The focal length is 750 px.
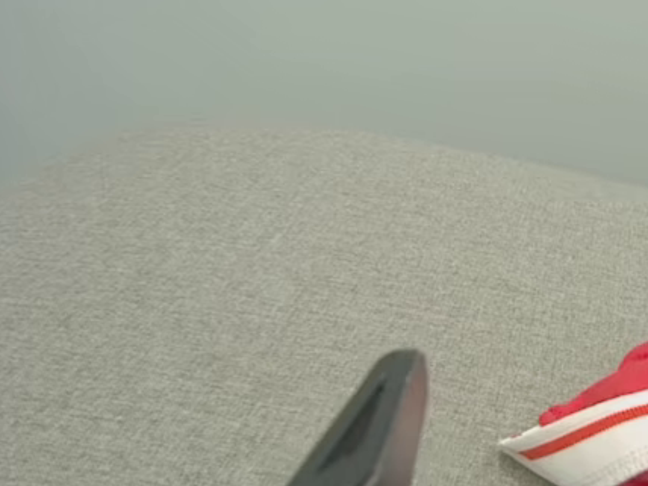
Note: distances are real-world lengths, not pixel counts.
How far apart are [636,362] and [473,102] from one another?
1.667ft

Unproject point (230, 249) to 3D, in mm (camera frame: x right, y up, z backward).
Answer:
(-35, -3, -322)

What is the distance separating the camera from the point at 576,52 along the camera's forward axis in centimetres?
63.2

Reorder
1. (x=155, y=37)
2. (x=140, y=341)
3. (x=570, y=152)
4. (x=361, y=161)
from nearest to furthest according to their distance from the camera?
(x=140, y=341) < (x=361, y=161) < (x=570, y=152) < (x=155, y=37)

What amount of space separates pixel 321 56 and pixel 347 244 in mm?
439

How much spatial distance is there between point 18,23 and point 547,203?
630 millimetres

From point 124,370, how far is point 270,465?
6.6cm

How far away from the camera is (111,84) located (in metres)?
0.820

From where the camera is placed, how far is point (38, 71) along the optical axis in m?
0.845

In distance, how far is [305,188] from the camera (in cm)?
37.0

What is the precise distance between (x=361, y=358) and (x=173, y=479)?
70 millimetres

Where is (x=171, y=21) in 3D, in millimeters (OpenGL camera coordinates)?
(-129, 198, -764)

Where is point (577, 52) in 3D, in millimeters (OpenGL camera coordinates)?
(216, 169, -631)

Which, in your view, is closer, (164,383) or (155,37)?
(164,383)

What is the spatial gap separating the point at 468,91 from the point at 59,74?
15.90 inches

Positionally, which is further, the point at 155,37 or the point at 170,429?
the point at 155,37

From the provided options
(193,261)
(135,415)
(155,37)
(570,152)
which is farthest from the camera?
(155,37)

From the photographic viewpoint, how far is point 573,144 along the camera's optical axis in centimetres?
67.1

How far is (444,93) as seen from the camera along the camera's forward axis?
69.6 centimetres

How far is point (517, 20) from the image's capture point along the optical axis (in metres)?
0.641

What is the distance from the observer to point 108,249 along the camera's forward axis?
1.078 ft

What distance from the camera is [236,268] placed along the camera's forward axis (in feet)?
1.009

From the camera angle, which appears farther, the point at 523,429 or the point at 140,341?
the point at 140,341
